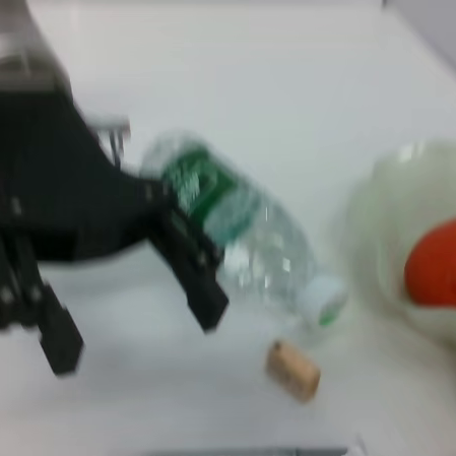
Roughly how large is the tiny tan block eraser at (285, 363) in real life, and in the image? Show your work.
Physical span: about 3.4 cm
Edge pixels: (269, 350), (316, 389)
Span in pixels = sqrt((316 - 269)^2 + (389 - 350)^2) = 61 px
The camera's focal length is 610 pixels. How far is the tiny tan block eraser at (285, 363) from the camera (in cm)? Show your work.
Depth = focal length * physical span / span in pixels = 610 * 3.4 / 61 = 34.0 cm
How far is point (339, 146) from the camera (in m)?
0.570
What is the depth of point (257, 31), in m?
0.727
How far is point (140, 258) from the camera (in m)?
0.435
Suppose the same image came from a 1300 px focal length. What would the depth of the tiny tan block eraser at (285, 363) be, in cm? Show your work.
Depth = focal length * physical span / span in pixels = 1300 * 3.4 / 61 = 72.5 cm
